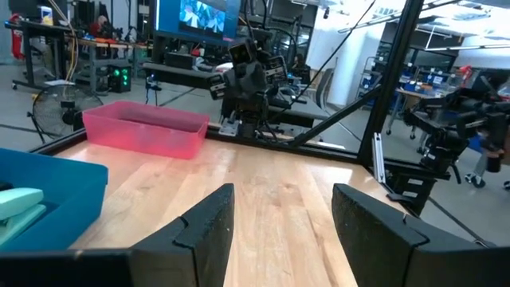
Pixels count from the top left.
camera image wise should i go up or down to be aiming at the stapler at (21, 210) Down
In which direction and by how much should the end effector translate sideways to align with the stapler at (21, 210) in centimetres? Round it. 29cm left
Depth reading at the stapler at (21, 210) in centimetres? Round it. 30cm
